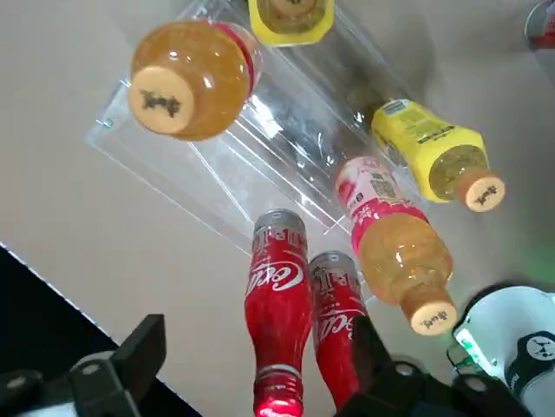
the bottle at <195, 69> horizontal side vs hand: left
forward gap from fingertips along the approach axis to the bottle at <195, 69>: 2.0 centimeters
vertical TCP jog to the bottle at <195, 69> in wrist frame: 11.8 centimeters up
